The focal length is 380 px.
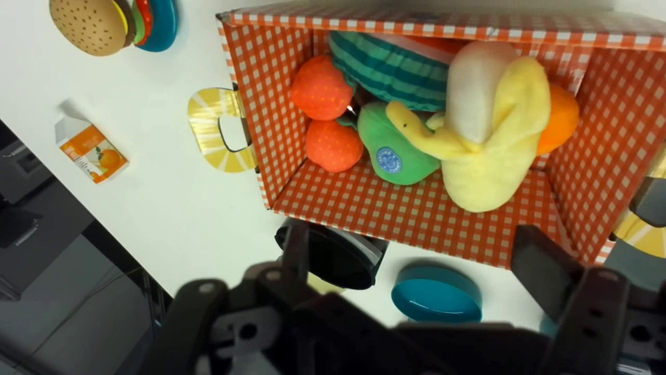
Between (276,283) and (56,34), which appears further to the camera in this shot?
(56,34)

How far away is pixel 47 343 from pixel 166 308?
0.810 meters

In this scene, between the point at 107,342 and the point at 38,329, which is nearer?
the point at 38,329

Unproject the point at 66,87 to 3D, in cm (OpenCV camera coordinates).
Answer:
(-35.6, -13.4, 50.7)

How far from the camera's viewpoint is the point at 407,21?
21.1 cm

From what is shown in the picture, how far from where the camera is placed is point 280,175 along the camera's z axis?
0.356m

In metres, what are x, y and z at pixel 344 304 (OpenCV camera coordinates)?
(0.002, 0.029, 0.095)

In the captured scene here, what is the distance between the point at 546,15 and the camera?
0.246 metres

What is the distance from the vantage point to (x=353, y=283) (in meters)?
0.418

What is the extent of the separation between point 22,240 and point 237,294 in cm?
221.2

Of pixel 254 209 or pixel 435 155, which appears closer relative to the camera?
pixel 435 155

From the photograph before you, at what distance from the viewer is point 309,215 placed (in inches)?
13.64

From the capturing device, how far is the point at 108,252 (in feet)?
8.708

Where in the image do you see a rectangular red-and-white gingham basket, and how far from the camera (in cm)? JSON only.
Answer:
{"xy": [271, 99], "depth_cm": 30.8}

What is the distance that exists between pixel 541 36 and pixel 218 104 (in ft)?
0.697

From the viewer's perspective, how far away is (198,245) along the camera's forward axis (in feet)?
2.212

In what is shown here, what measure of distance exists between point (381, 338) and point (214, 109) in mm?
246

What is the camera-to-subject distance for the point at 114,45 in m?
0.351

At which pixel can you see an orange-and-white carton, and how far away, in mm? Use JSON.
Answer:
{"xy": [94, 149], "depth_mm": 538}
